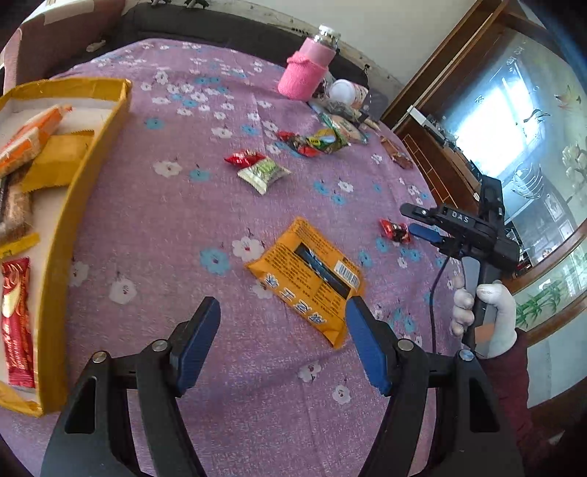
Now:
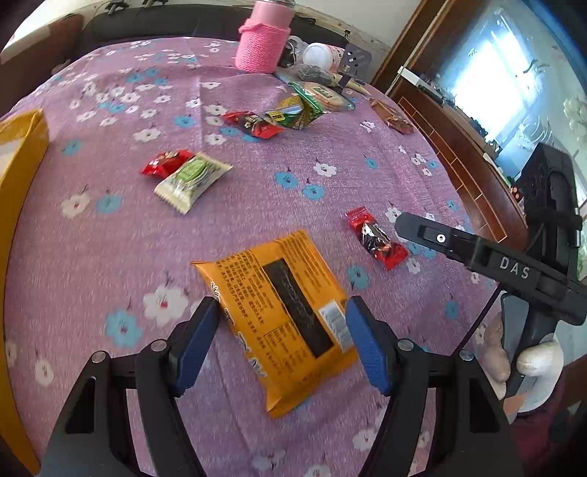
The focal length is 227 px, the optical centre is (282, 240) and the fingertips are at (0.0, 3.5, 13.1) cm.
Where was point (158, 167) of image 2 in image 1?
[244, 159]
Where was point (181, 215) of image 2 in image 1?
[258, 195]
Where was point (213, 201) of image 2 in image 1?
[276, 191]
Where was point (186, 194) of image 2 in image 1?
[264, 182]
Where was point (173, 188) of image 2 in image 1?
[253, 176]
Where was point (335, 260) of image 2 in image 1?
[351, 245]
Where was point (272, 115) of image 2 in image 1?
[311, 139]
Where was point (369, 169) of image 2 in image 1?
[376, 192]
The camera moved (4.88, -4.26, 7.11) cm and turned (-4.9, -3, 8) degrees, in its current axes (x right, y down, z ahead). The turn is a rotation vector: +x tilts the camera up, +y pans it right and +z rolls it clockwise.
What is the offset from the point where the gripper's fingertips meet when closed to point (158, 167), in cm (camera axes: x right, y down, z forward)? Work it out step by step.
Same point in image 1: (244, 159)
Lens distortion: too large to triangulate
Depth ≈ 14.0 cm
Right of the camera ≈ -9.0 cm
Down from the camera ≈ -5.3 cm
From the fingertips = (right, down, depth) - fingertips = (-9.0, -5.3, 14.0) - (0.0, 3.5, 13.1) = (-9.0, -8.8, 0.9) cm
Between the fingers? no
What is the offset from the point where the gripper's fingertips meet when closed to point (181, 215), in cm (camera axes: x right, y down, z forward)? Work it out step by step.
Same point in image 1: (258, 195)
Lens distortion: too large to triangulate
Depth ≈ 14.6 cm
Right of the camera ≈ -7.0 cm
Down from the camera ≈ -1.7 cm
From the fingertips = (right, down, depth) - fingertips = (-7.0, -1.7, 14.6) - (0.0, 3.5, 13.1) = (-7.0, -5.2, 1.5) cm
Between the fingers? no
